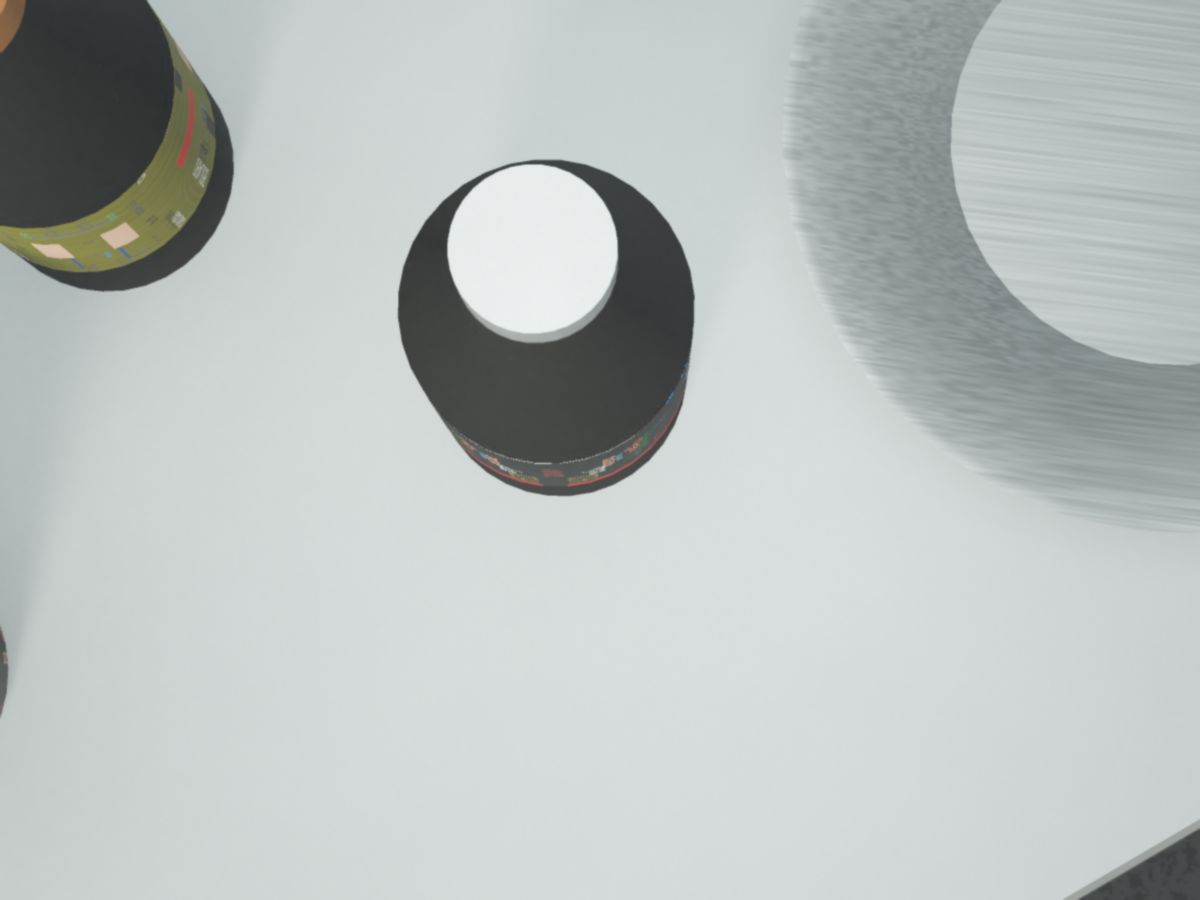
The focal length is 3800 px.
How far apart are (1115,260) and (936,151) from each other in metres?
0.05

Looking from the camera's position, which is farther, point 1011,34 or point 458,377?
point 1011,34

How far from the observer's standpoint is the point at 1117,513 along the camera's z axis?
0.88 meters

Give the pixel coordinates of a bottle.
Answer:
[550,324]

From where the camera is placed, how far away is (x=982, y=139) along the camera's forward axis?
0.90 metres

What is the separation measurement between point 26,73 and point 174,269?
0.616 feet

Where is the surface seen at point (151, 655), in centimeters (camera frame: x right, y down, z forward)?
(-10.6, 4.9, 89.9)

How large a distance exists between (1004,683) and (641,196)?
0.19 m

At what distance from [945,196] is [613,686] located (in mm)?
140

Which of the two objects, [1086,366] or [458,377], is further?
[1086,366]

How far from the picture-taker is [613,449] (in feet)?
2.59

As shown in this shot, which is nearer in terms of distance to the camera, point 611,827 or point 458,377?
point 458,377

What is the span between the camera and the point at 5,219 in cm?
77.8

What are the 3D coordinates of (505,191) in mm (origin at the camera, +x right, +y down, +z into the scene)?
(-17, -46, 673)

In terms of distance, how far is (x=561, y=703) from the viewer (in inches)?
35.31

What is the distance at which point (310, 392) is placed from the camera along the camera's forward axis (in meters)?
0.90

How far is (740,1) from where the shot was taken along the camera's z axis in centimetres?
90.9

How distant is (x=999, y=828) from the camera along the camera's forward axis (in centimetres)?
89.4
